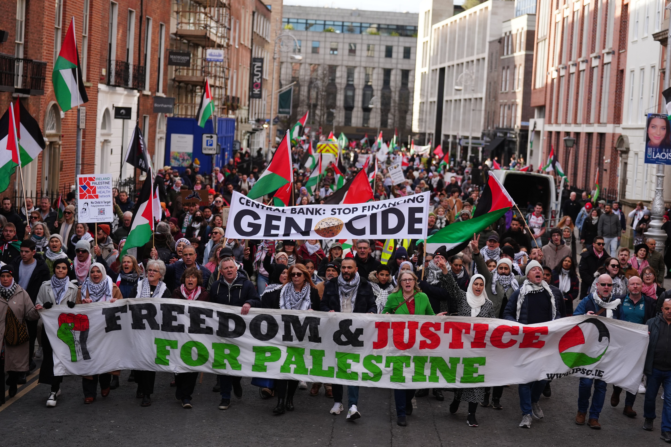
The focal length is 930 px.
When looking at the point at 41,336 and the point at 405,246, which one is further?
the point at 405,246

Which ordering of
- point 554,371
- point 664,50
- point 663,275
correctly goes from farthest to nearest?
point 664,50 → point 663,275 → point 554,371

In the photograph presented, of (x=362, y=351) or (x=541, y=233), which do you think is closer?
(x=362, y=351)

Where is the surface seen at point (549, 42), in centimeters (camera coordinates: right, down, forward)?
(1290, -1093, 5575)

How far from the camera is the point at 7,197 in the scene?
1789cm

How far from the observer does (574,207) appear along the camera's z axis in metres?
26.9

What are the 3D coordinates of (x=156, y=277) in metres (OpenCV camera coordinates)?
(-1.90, 0.58, 9.81)

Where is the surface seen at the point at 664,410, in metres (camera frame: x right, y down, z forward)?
(3.21, 1.83, 9.02)

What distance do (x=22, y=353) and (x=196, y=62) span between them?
114ft

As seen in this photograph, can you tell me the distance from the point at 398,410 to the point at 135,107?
25713mm

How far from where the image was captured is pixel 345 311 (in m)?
9.84

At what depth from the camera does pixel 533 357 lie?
30.9ft

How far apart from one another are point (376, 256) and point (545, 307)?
18.2 feet

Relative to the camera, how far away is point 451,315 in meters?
9.94

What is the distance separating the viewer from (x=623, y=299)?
1010 cm

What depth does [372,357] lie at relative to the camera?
9469mm

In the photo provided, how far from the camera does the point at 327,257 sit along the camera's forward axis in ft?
43.9

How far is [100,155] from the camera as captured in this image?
29.5 metres

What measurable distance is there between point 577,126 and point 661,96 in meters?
13.9

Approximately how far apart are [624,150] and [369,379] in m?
32.4

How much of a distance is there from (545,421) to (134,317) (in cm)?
438

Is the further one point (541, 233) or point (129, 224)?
point (541, 233)

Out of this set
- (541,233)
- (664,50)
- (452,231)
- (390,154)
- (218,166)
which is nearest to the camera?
(452,231)
